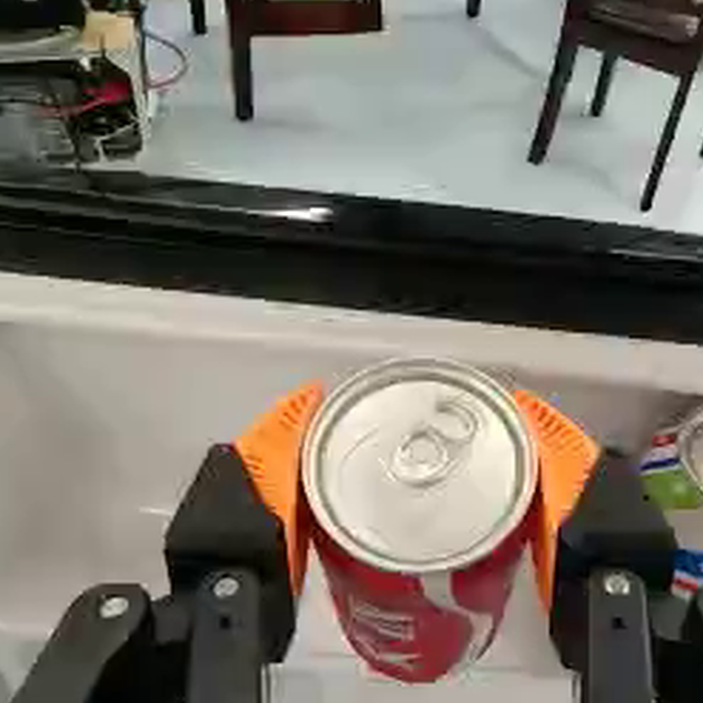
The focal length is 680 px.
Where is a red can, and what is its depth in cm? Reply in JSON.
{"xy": [416, 459], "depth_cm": 16.9}
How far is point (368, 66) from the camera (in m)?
2.37
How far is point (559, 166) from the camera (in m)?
1.96
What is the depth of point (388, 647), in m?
0.18
